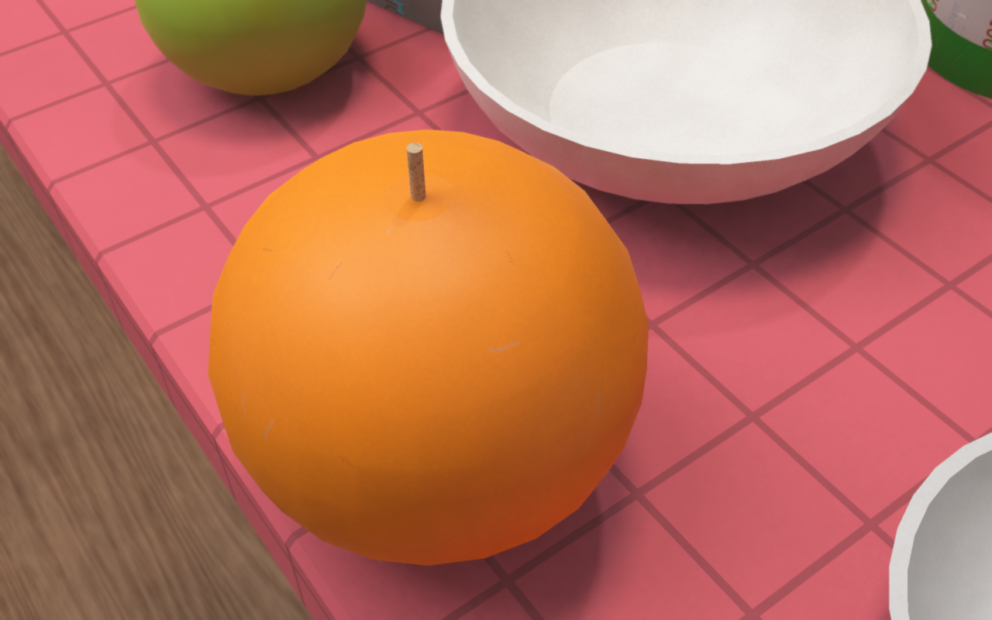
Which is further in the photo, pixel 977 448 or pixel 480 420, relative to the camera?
pixel 977 448

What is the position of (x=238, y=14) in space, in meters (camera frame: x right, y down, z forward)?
(-0.066, -0.076, 0.278)

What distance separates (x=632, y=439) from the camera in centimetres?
23.6

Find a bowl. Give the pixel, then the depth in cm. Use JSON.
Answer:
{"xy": [689, 86], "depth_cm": 31.3}

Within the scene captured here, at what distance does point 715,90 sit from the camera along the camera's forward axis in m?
0.312

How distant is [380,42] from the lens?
0.337m

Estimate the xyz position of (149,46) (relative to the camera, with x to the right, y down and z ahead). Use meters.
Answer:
(-0.107, -0.081, 0.336)

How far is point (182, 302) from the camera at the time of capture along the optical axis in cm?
26.4

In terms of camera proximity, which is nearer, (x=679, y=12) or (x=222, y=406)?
(x=222, y=406)

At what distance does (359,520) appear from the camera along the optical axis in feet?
0.580

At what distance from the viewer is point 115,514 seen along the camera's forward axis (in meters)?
1.257

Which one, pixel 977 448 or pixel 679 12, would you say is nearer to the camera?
pixel 977 448

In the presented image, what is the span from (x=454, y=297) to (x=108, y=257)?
14.2cm

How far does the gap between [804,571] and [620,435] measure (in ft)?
0.181

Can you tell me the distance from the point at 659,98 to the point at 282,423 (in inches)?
6.97

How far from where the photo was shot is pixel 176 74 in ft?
1.071

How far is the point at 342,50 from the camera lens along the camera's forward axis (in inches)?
12.07

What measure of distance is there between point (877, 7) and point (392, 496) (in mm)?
205
